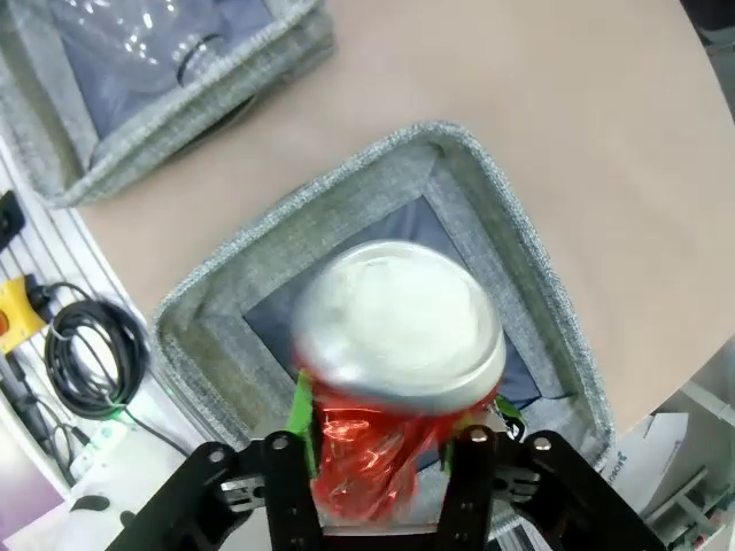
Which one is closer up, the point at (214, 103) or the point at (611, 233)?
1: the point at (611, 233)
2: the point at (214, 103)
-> 2
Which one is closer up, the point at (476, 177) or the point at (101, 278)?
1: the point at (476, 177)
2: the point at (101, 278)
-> 1
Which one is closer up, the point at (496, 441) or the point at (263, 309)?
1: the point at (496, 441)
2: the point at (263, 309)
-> 1
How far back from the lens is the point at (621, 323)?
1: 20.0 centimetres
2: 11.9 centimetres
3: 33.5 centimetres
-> 3
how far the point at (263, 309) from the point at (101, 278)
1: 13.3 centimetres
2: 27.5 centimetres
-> 2
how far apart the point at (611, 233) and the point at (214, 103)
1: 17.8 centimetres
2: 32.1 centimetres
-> 2
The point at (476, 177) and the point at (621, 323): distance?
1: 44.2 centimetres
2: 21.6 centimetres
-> 2
